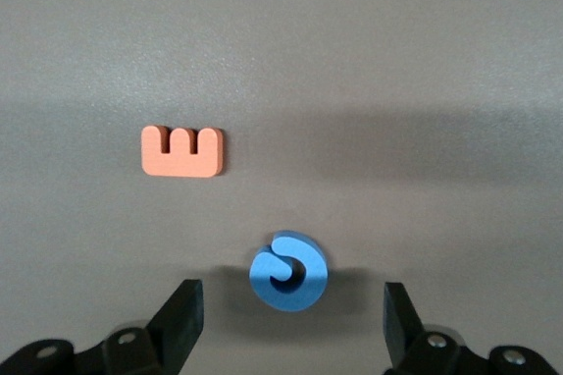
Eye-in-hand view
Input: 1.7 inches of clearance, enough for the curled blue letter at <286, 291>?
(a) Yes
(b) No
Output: a
